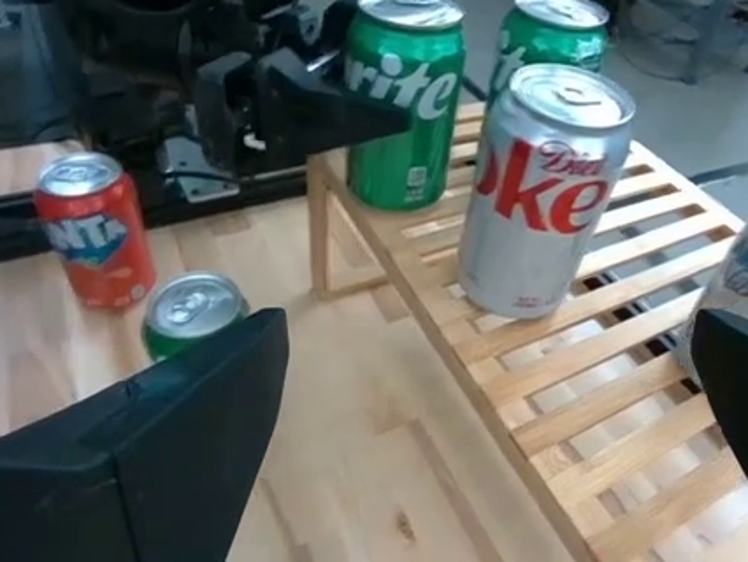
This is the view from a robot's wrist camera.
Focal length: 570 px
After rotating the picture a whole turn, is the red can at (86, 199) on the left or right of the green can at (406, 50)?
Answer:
left
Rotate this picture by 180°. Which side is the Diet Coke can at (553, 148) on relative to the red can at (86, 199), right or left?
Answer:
left
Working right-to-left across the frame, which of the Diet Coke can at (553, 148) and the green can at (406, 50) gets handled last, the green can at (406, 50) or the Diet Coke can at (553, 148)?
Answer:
the green can
